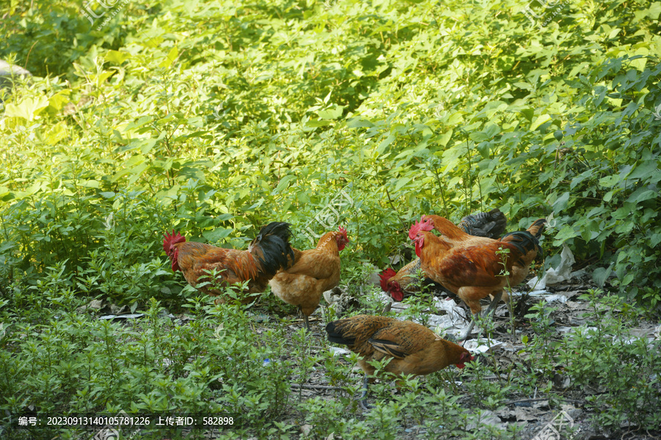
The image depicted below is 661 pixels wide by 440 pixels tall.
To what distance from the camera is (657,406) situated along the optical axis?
5504 mm

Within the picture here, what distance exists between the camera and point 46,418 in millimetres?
5527

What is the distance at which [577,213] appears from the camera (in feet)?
30.4

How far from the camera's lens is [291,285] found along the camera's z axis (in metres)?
8.51

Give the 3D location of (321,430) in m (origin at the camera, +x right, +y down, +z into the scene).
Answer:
(-0.05, 1.06, 5.28)

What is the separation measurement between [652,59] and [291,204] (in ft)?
12.7

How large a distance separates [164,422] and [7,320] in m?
2.40

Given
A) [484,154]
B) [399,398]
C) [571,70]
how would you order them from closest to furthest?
[399,398], [484,154], [571,70]

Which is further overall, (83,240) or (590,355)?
(83,240)

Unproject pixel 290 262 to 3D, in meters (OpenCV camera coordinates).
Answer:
(-0.33, 0.35, 8.55)

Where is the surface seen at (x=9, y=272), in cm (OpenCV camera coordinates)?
(-282, 46, 920)

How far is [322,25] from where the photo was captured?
17266 millimetres

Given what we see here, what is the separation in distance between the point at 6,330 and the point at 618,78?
5.21 metres

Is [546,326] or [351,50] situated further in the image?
[351,50]

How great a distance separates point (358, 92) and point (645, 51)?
6.06m

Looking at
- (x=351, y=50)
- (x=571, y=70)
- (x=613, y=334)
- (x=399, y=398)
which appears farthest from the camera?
(x=351, y=50)

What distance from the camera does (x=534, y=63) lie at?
14.7 metres

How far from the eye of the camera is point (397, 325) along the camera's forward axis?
21.2 ft

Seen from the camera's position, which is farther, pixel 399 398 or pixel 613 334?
pixel 613 334

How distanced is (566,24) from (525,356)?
29.3 ft

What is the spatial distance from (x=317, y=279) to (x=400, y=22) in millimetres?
8601

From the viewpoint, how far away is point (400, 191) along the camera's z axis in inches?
409

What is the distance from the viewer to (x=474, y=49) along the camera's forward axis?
13797mm
